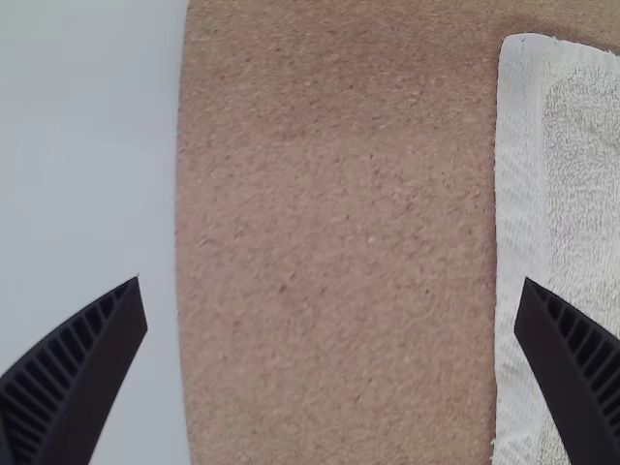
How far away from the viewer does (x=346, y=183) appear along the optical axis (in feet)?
0.574

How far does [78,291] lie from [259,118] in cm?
9.1

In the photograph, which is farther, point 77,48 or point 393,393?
point 77,48

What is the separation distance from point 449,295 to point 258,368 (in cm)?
6.6

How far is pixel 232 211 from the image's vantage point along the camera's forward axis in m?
0.175

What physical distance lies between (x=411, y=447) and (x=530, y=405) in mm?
43

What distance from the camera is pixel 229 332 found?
17.0 cm

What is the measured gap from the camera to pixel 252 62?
0.182 m

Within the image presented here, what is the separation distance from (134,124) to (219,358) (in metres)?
0.090

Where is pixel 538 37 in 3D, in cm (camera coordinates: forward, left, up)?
(18.0, -7.9, 8.0)

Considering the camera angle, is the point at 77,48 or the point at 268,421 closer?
the point at 268,421

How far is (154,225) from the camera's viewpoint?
0.176 m

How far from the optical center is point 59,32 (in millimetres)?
189

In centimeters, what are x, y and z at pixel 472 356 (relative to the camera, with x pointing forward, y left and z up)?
(16.6, -4.5, -3.7)

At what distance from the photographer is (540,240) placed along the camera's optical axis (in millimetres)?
170

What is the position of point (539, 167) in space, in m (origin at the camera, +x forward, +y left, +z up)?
(0.173, -0.072, 0.026)

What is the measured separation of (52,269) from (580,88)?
0.212 meters

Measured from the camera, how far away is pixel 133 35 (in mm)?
186

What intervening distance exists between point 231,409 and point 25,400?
9.6cm

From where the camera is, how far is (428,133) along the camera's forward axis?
17.6 centimetres
